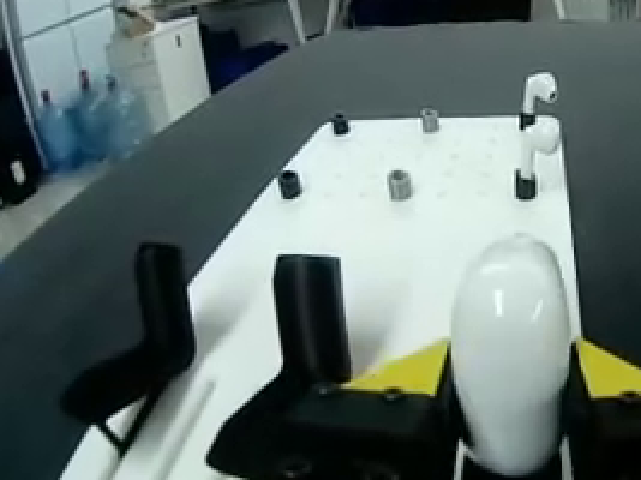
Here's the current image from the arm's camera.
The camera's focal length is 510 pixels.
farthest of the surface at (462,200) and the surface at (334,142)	The surface at (334,142).
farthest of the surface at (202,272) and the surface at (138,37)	The surface at (138,37).
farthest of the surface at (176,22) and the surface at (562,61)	The surface at (176,22).
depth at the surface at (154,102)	261.3 cm.
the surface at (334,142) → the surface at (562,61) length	25.1 cm.
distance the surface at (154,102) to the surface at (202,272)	264.1 cm.
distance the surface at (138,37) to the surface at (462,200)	265.7 cm.
